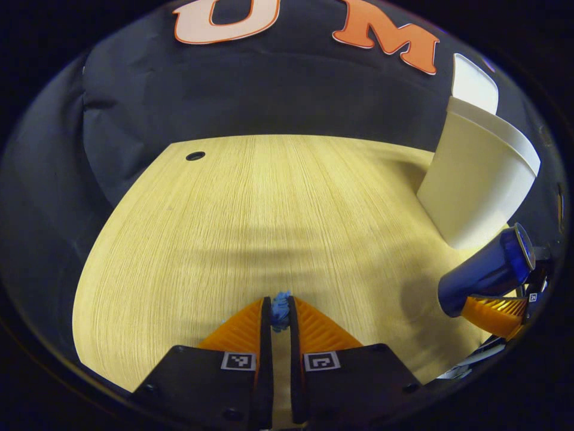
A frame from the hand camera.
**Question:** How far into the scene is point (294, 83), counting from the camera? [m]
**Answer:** about 0.365 m

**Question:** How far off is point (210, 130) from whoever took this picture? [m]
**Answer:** about 0.450 m

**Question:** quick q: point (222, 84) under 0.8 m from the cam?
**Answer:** yes

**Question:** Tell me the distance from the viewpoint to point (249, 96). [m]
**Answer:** about 0.383 m

